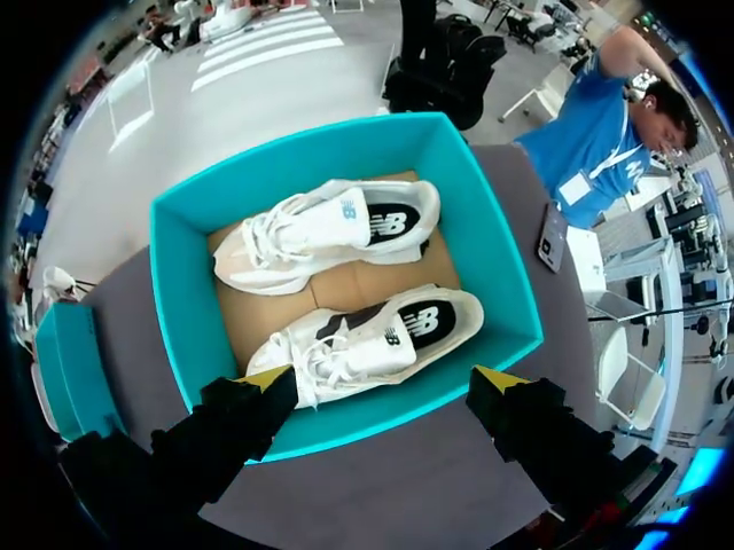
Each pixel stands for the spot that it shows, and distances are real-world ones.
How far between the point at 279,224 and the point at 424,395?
22.9 cm

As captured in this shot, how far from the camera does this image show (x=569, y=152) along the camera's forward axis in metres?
0.491

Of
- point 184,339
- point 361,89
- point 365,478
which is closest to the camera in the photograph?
point 184,339

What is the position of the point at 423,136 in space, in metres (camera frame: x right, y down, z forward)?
(0.053, -0.193, 0.278)

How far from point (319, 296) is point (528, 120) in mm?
2443

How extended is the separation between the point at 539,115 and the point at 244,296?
283.4 centimetres

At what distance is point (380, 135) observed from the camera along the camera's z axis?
0.253 meters

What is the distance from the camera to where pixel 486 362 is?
23.0 centimetres

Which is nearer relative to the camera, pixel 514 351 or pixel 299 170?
pixel 514 351

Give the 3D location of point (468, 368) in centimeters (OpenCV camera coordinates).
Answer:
(9.0, 9.3, 23.7)

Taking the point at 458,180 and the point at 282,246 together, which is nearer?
the point at 282,246

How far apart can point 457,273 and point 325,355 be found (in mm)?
229

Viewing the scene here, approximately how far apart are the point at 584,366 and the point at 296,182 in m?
0.677

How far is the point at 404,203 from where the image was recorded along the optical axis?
0.296m

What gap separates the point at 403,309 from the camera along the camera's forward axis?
29.1 centimetres

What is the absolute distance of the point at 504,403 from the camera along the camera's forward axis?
0.072 m

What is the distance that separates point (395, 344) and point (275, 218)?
18.0cm

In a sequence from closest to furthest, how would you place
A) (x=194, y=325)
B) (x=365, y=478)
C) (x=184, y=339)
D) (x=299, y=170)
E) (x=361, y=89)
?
(x=184, y=339)
(x=194, y=325)
(x=299, y=170)
(x=365, y=478)
(x=361, y=89)

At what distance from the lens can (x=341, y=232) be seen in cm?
22.7

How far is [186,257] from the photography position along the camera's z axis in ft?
0.749

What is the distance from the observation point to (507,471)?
32.7cm

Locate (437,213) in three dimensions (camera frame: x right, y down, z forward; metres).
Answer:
(0.056, -0.072, 0.244)

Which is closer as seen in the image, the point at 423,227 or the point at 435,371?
the point at 423,227
